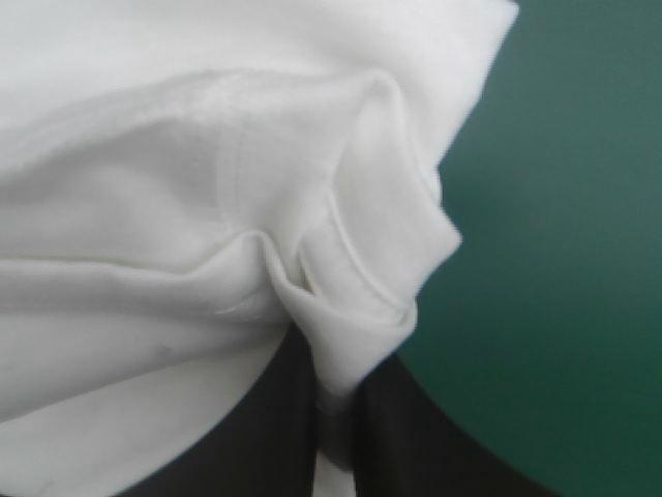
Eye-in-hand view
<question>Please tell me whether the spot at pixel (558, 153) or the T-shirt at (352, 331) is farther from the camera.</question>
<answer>the spot at pixel (558, 153)</answer>
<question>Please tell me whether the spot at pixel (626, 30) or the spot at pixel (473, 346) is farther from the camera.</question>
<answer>the spot at pixel (473, 346)</answer>
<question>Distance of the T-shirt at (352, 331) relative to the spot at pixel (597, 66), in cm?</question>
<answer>approximately 9.3 cm</answer>
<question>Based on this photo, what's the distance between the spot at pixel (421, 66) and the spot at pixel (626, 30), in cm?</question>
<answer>approximately 5.3 cm</answer>
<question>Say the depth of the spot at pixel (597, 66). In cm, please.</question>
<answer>approximately 13.1 cm</answer>
